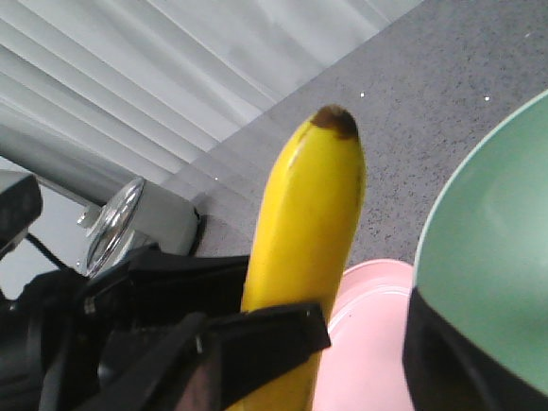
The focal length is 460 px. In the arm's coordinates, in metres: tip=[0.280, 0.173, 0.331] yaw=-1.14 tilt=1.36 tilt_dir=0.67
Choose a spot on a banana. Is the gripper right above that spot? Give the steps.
Banana: pixel (316, 184)
Going straight down, the gripper lands: below the image
Error right in the image ≈ 0.011 m
Error up in the image ≈ 0.052 m
Image right, in the arm's axes = (cos(yaw), sin(yaw)) = (cos(-1.14), sin(-1.14)) = (0.418, -0.909)
Image up, in the arm's axes = (-sin(yaw), cos(yaw)) = (0.909, 0.418)
Move = error right × image right + error up × image up = 0.011 × (0.418, -0.909) + 0.052 × (0.909, 0.418) = (0.052, 0.012) m
Target = tip + move = (0.280, 0.173) + (0.052, 0.012) = (0.332, 0.185) m
Distance to move = √(0.052² + 0.012²) = 0.053 m
Lined up (within 0.02 m)? 0.053 ≥ 0.02, so no
